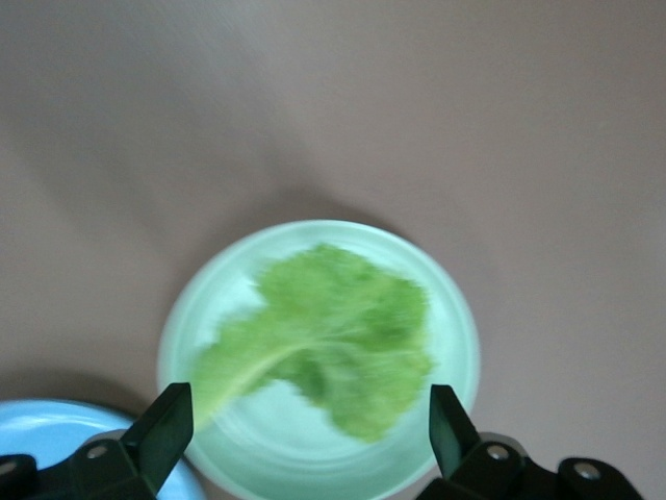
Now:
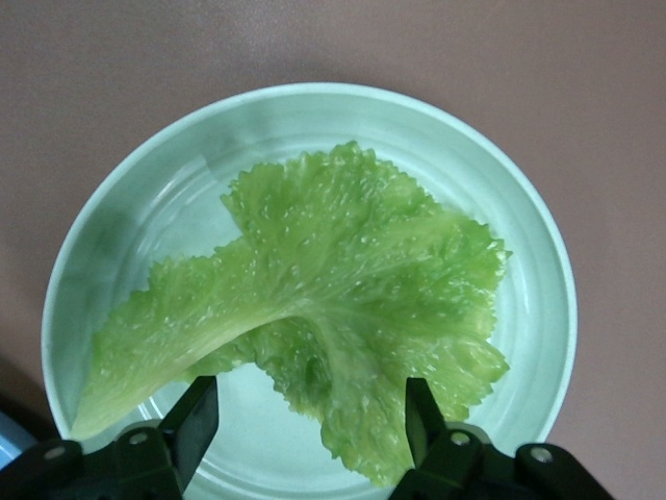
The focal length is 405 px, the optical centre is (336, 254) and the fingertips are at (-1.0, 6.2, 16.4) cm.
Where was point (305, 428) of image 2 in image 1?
[317, 415]
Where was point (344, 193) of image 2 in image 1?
[323, 273]
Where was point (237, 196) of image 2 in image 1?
[264, 284]
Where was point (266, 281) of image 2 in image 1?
[285, 330]
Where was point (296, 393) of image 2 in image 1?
[308, 395]
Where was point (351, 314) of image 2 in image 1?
[337, 343]
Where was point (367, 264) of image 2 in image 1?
[343, 313]
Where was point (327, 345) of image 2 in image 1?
[325, 363]
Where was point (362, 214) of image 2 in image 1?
[335, 283]
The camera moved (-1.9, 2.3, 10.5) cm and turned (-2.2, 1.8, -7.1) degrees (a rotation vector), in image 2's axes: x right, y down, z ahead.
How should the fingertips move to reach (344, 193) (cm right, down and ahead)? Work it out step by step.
In image 1: (323, 273)
Lens distortion: small
Without the rotation = (323, 273) rotated by (2.2, -1.8, 7.1) degrees = (309, 255)
Parallax in y = 255 - 193 = 62 px
Pixels from centre = 255 - 254 = 1 px
Depth = (focal length · move down - pixels from centre · move ahead) / parallax = (405 · 2.3 - 1 · 10.5) / 62 = (931.5 - 10.5) / 62 = 921 / 62 = 14.9 cm
Right of the camera = (x - centre x) · depth / focal length = (344 - 336) · 14.9 / 405 = 0.3 cm
Down from the camera = (y - centre y) · depth / focal length = (193 - 254) · 14.9 / 405 = -2.2 cm
From the fingertips = (right, down, depth) - fingertips = (0.3, -2.2, 14.9) - (-1.0, 6.2, 16.4) = (1.3, -8.4, -1.5) cm
Would the fingertips close on that exact spot? no
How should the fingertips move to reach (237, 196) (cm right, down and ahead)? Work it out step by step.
In image 1: (264, 284)
Lens distortion: small
Without the rotation = (264, 284) rotated by (2.2, -1.8, 7.1) degrees = (249, 259)
Parallax in y = 259 - 196 = 63 px
Pixels from centre = 259 - 254 = 5 px
Depth = (focal length · move down - pixels from centre · move ahead) / parallax = (405 · 2.3 - 5 · 10.5) / 63 = (931.5 - 52.5) / 63 = 879 / 63 = 14.0 cm
Right of the camera = (x - centre x) · depth / focal length = (237 - 336) · 14.0 / 405 = -3.4 cm
Down from the camera = (y - centre y) · depth / focal length = (196 - 254) · 14.0 / 405 = -2.0 cm
From the fingertips = (right, down, depth) - fingertips = (-3.4, -2.0, 14.0) - (-1.0, 6.2, 16.4) = (-2.4, -8.2, -2.4) cm
Would the fingertips close on that exact spot? no
